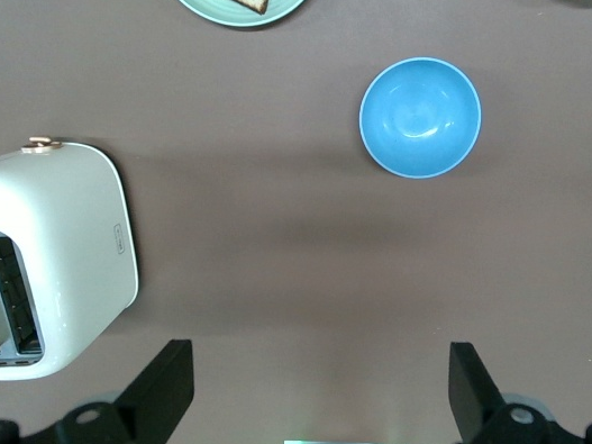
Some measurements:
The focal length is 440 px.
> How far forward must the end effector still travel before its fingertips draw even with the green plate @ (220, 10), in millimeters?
344 millimeters.
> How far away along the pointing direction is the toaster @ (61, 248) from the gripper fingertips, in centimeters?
25.8 centimeters from the fingertips.
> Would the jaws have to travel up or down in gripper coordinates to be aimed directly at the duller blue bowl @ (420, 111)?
In the gripper's frame, the vertical direction toward the duller blue bowl @ (420, 111) is up.
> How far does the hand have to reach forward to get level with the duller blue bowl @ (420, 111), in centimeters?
36.5 centimeters ahead.
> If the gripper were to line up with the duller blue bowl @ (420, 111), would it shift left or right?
The duller blue bowl @ (420, 111)? right.
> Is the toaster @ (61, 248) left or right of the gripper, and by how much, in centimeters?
For the toaster @ (61, 248): 27.4 centimeters to the left.
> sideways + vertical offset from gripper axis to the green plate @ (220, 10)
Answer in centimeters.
In the end effector's frame, pointing the fingers straight at the green plate @ (220, 10) calls for a shift of 13.6 centimeters to the left and 23.1 centimeters up.
